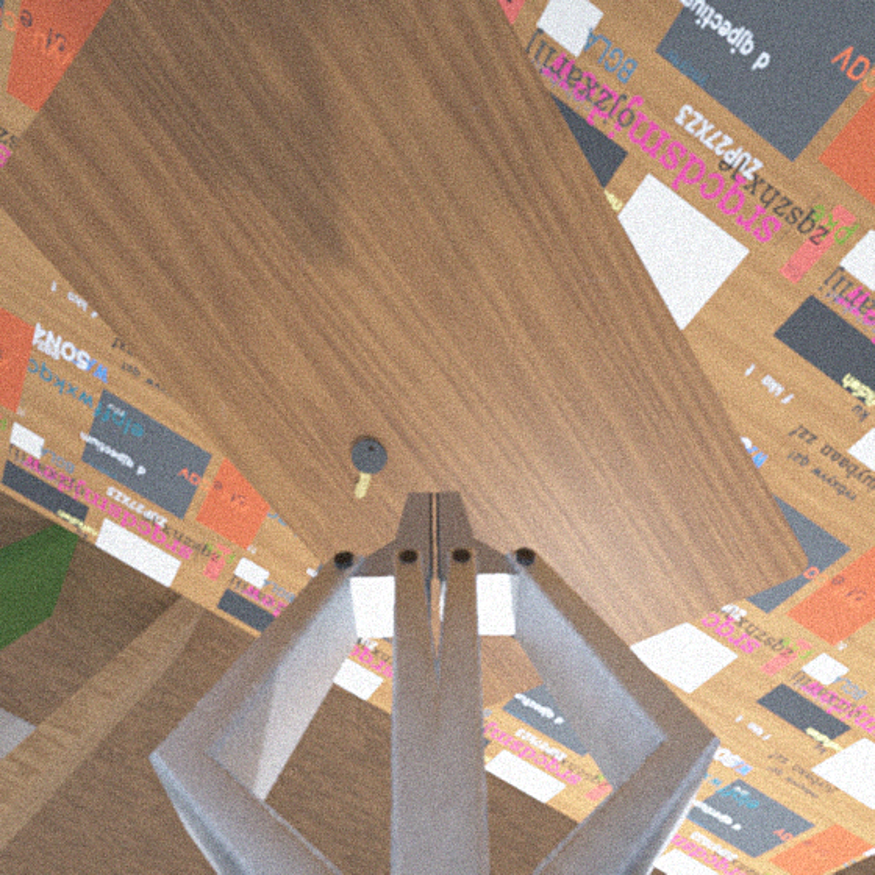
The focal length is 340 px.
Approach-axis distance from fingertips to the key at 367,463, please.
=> 4.0 inches or so.
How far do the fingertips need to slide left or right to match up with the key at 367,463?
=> 1.6 inches to the left to line up with the key at 367,463.
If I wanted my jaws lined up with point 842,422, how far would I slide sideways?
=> It comes to 8.9 inches to the right.
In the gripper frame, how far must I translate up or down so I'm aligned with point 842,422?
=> About 0.2 inches up.
